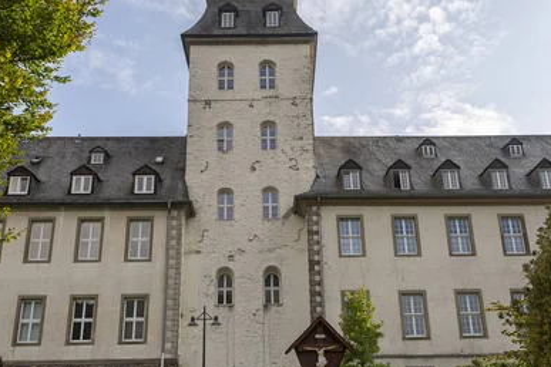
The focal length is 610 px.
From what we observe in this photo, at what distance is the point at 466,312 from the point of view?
26.8 m

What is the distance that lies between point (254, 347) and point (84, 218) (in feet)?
32.3

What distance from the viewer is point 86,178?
2948 cm

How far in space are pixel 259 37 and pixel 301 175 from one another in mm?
8379

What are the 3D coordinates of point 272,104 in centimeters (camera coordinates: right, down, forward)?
(-15, -416, 3210)

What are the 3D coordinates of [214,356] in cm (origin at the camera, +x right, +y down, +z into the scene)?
(-270, 762, 2643)

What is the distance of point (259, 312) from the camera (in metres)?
27.3

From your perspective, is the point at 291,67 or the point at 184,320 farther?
the point at 291,67

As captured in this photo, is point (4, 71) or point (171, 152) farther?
point (171, 152)

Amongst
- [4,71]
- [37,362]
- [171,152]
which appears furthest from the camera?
[171,152]

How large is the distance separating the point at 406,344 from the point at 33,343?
1598cm

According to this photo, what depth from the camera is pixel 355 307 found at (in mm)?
23952

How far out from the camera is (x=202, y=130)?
31.4 meters

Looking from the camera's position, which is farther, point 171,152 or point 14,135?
point 171,152

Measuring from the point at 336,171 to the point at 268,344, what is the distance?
31.4 feet

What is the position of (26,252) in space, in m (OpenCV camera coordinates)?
(-11.23, 3.12, 27.19)

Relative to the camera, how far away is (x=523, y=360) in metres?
11.3

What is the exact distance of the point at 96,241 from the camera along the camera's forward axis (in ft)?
90.8

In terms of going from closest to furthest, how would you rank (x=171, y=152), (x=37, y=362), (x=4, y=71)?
(x=4, y=71) < (x=37, y=362) < (x=171, y=152)

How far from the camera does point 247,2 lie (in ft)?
116

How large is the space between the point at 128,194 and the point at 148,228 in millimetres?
2211

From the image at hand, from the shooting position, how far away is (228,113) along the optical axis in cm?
3187

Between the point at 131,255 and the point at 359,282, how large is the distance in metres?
10.4
